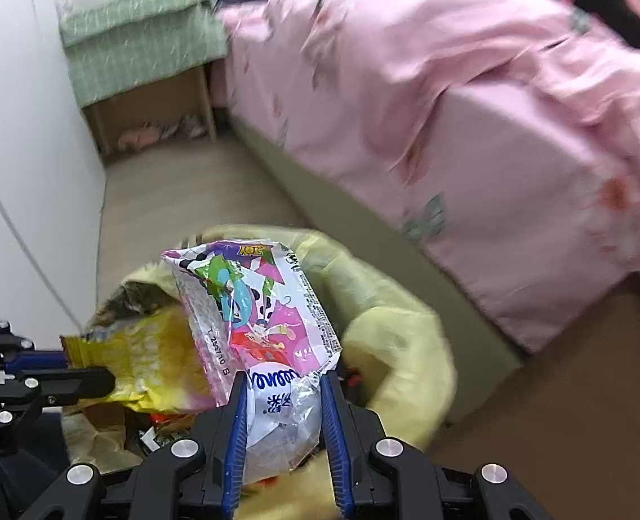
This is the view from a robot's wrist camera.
> I'd like to know which is nearer the camera: the surface at (307, 498) or the surface at (346, 355).
The surface at (307, 498).
> which one closer to camera, the surface at (249, 210) or the surface at (18, 327)?
The surface at (18, 327).
> What is the distance between the camera and the surface at (257, 143)? Answer in centimeters.
126.1 centimeters.
